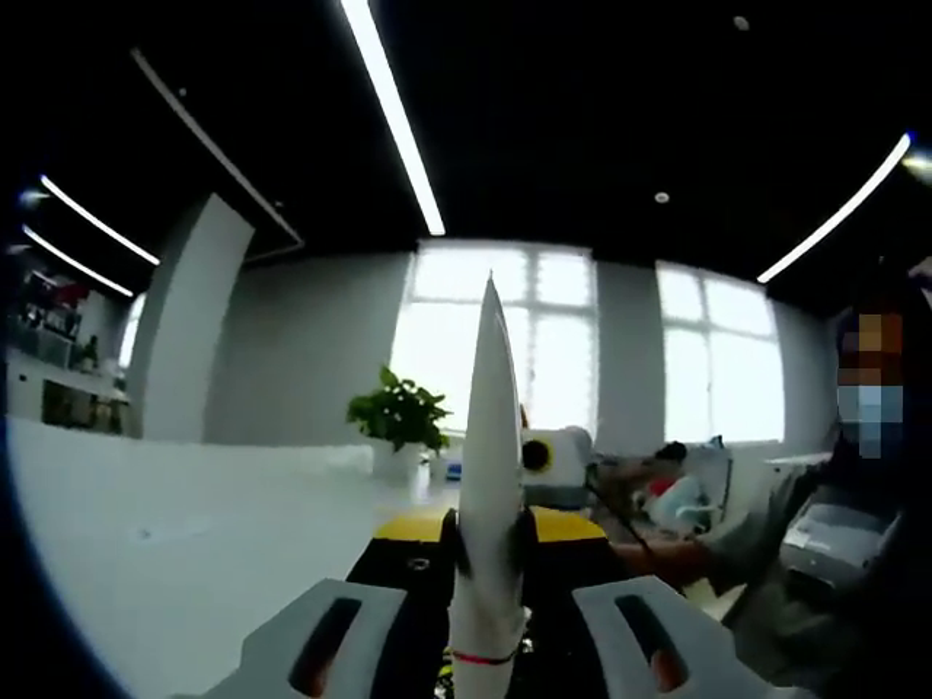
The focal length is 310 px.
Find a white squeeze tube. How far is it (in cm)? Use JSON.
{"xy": [487, 615], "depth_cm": 8.4}
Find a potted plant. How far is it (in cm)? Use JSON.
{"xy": [399, 414], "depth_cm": 96.0}
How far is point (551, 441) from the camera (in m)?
0.225
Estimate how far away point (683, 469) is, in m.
1.799
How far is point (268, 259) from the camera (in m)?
2.975
